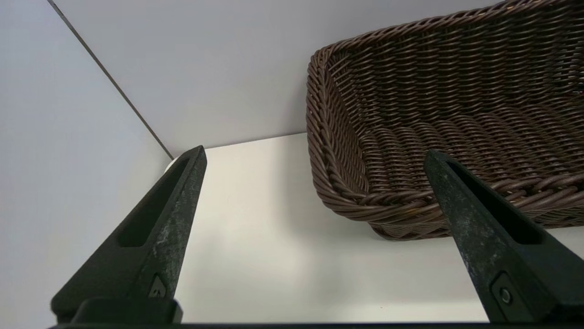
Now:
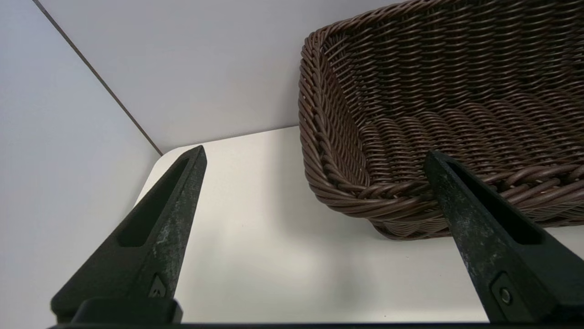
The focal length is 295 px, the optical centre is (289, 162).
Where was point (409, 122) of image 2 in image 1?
[405, 132]
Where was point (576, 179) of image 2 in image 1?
[538, 191]
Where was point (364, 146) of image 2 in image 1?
[363, 154]
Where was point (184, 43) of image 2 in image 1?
[198, 57]
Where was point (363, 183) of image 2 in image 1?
[363, 189]
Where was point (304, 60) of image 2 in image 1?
[310, 77]
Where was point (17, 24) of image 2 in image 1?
[49, 41]
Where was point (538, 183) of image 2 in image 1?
[508, 193]
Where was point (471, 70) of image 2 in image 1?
[462, 86]
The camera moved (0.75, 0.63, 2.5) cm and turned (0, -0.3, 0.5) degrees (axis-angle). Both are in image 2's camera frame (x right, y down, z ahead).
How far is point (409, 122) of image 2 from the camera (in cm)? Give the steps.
Same point in image 1: (405, 132)
Lens distortion: small
Without the rotation = (405, 132) rotated by (0, 0.3, -0.5) degrees = (407, 131)
Disparity in y = 131 - 122 = 9 px, too small to triangulate
Depth ≈ 28.6 cm
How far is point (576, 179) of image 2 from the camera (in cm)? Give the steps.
Same point in image 1: (538, 191)
Lens distortion: small
Without the rotation = (538, 191) rotated by (0, 0.3, -0.5) degrees = (541, 189)
Disparity in x = 541 - 576 = -35 px
Pixels from centre = 541 - 289 = 252 px
Depth = (focal length × move right - pixels from centre × move ahead) / disparity = (295 × 0.75 - 252 × 2.5) / (-35) = (221.25 - 630) / (-35) = -408.75 / (-35) = 11.7 cm
